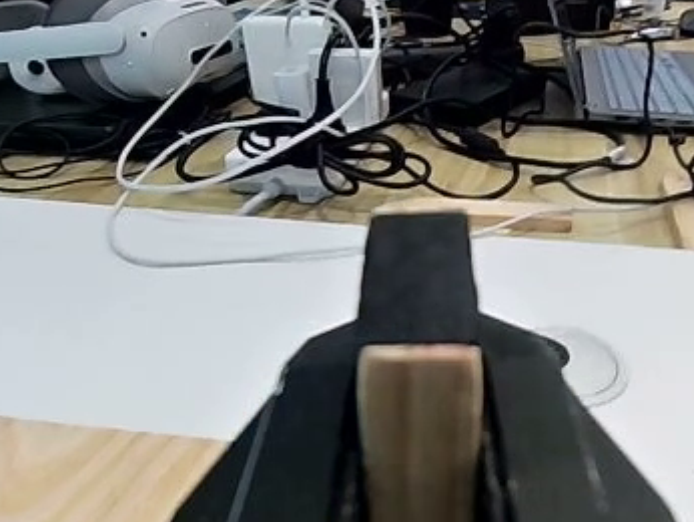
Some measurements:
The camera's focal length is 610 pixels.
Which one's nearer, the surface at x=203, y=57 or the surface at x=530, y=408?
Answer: the surface at x=530, y=408
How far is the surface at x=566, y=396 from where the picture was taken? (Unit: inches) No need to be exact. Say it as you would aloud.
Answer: three inches
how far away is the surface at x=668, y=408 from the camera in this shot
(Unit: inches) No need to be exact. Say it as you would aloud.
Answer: ten inches
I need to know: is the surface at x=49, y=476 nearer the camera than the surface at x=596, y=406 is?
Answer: yes
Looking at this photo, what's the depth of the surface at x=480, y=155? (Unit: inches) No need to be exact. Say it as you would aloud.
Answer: twenty-one inches
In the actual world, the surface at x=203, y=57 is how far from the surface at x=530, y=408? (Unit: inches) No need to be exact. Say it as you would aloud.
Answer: twenty-four inches
